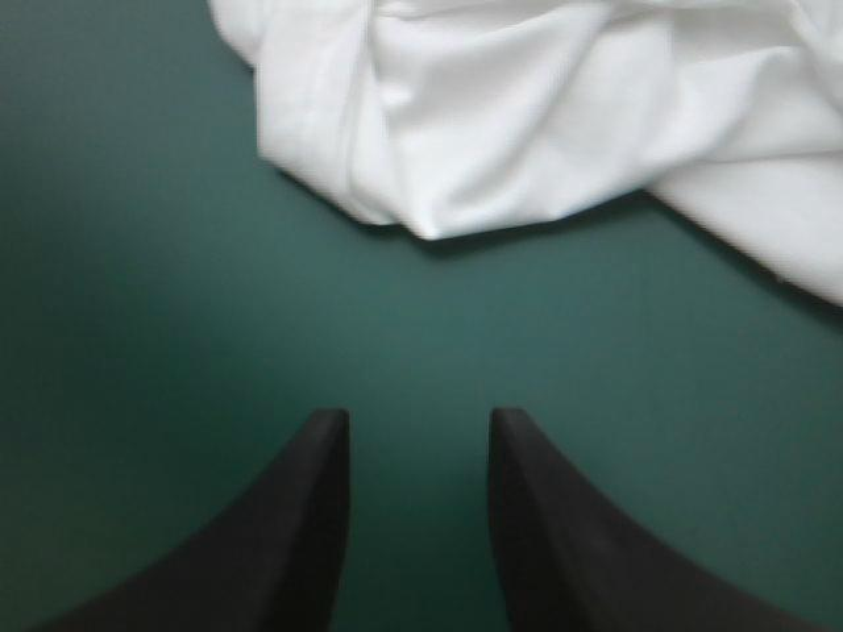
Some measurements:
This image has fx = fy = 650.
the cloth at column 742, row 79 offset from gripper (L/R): 127 mm to the right
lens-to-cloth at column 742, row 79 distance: 256 mm
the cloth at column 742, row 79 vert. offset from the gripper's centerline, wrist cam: 56 mm up
